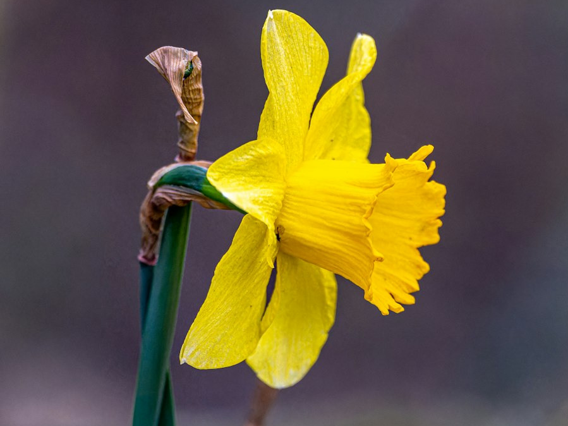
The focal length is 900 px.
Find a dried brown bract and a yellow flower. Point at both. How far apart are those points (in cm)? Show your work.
Dried brown bract: pixel (184, 93), depth ~ 18.7 cm
Yellow flower: pixel (311, 215), depth ~ 20.6 cm
Difference across the image ~ 3.7 cm
Depth difference = 20.6 - 18.7 = 1.9 cm
Distance = sqrt(difference across the image**2 + depth difference**2) = sqrt(3.7**2 + 1.9**2) = 4.2 cm
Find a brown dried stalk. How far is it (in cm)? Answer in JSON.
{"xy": [187, 141], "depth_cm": 19.0}
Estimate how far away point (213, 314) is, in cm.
19.6
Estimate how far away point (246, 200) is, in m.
0.19
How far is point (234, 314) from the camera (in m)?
0.20
